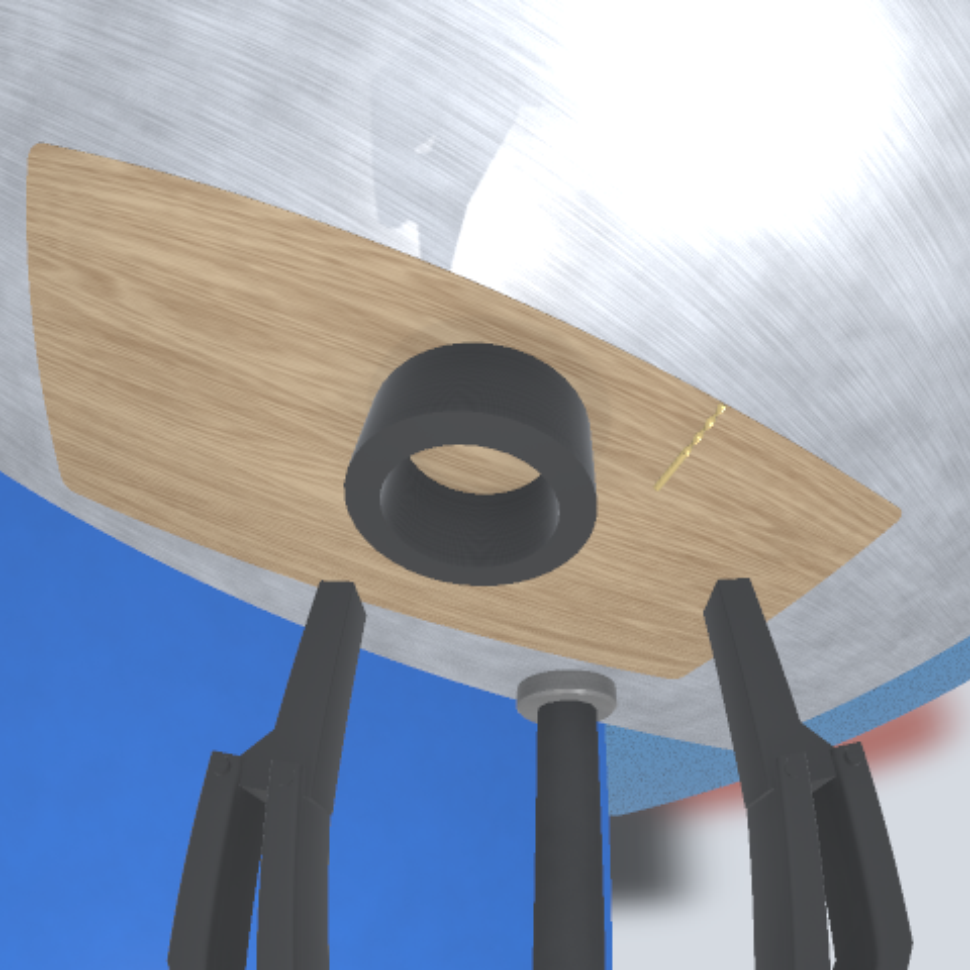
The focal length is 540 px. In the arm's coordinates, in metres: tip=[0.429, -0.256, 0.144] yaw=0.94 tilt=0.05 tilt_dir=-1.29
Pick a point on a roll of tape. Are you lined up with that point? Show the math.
Roll of tape: pixel (477, 413)
Going straight down, the gripper lands at: (539, 340)
Error right in the image ≈ -0.021 m
Error up in the image ≈ -0.002 m
Image right, in the arm's axes = (cos(yaw), sin(yaw)) = (cos(0.94), sin(0.94)) = (0.590, 0.808)
Image up, in the arm's axes = (-sin(yaw), cos(yaw)) = (-0.808, 0.590)
Move = error right · image right + error up · image up = -0.021 · (0.590, 0.808) + (-0.002) · (-0.808, 0.590) = (-0.011, -0.018) m
Target = tip + move = (0.429, -0.256) + (-0.011, -0.018) = (0.418, -0.274) m
Distance to move = √((-0.011)² + (-0.018)²) = 0.021 m
Lined up (within 0.02 m)? 0.021 ≥ 0.02, so no
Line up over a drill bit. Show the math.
Drill bit: pixel (688, 449)
Going straight down, the gripper lands at: (539, 340)
Error right in the image ≈ 0.074 m
Error up in the image ≈ -0.055 m
Image right, in the arm's axes = (cos(yaw), sin(yaw)) = (cos(0.94), sin(0.94)) = (0.590, 0.808)
Image up, in the arm's axes = (-sin(yaw), cos(yaw)) = (-0.808, 0.590)
Move = error right · image right + error up · image up = 0.074 · (0.590, 0.808) + (-0.055) · (-0.808, 0.590) = (0.088, 0.027) m
Target = tip + move = (0.429, -0.256) + (0.088, 0.027) = (0.517, -0.229) m
Distance to move = √(0.088² + 0.027²) = 0.092 m
Already lined up (within 0.02 m)? 0.092 ≥ 0.02, so no
